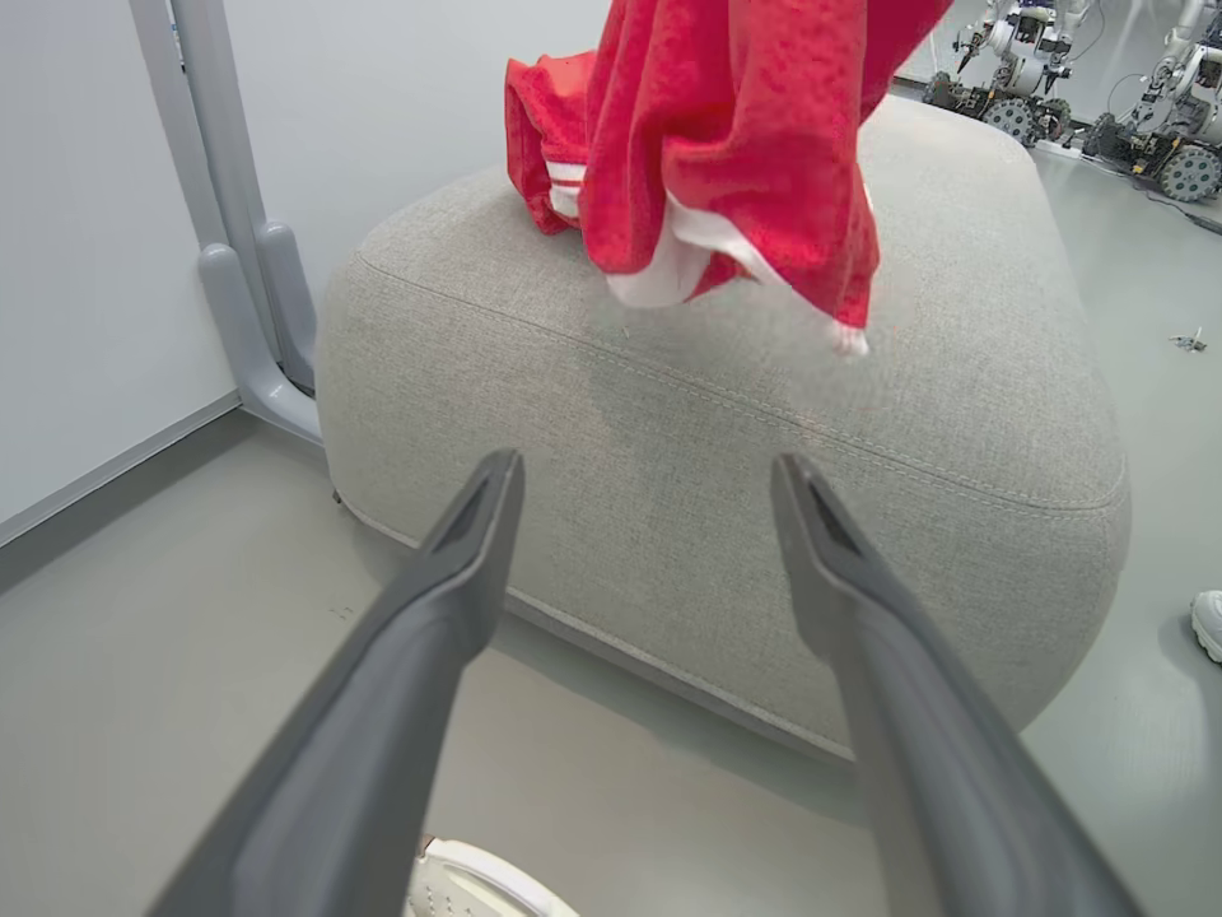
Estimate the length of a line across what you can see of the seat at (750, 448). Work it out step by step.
Physical size ≈ 53.9 cm
Edge pixels: (360, 518), (1107, 385)
Apparent size = sqrt((1107 - 360)^2 + (518 - 385)^2) = 759 px
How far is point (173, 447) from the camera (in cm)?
67.6
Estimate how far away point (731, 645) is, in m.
0.39
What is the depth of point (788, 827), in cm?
47.7
